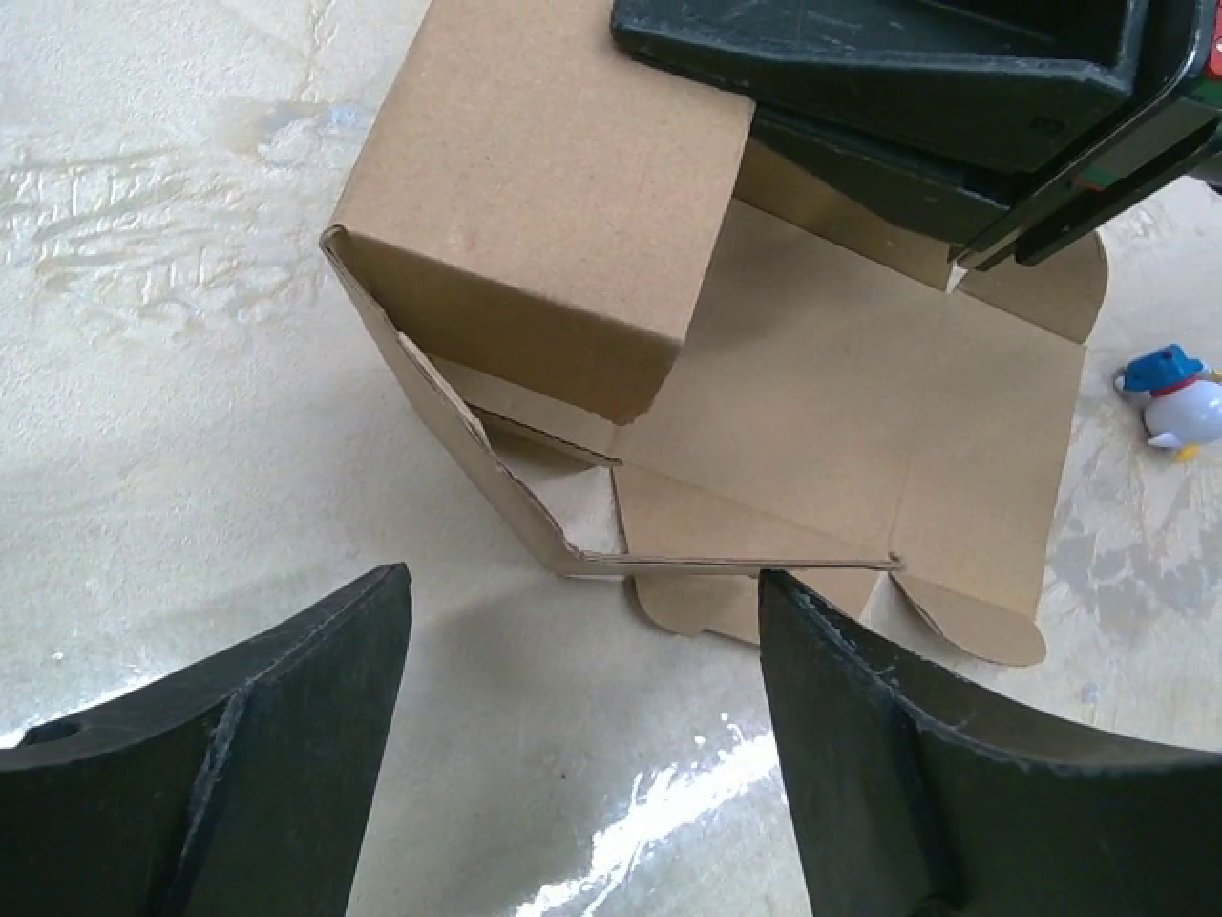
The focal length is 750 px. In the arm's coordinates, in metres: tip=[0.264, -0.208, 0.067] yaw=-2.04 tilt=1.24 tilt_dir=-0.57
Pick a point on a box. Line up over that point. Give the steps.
Box: at (778, 381)
Spot straight below the gripper: (527, 634)
Gap right in the image ≈ 0.081 m
Gap up in the image ≈ 0.087 m
Image right, in the arm's axes = (cos(yaw), sin(yaw)) = (cos(-2.04), sin(-2.04)) = (-0.452, -0.892)
Image up, in the arm's axes = (-sin(yaw), cos(yaw)) = (0.892, -0.452)
Move = gap right × image right + gap up × image up = 0.081 × (-0.452, -0.892) + 0.087 × (0.892, -0.452) = (0.041, -0.112) m
Goal = tip + move = (0.264, -0.208) + (0.041, -0.112) = (0.305, -0.320) m
Distance to move = √(0.041² + (-0.112)²) = 0.119 m
Lined up to begin with (within 0.02 m)? 0.119 ≥ 0.02, so no
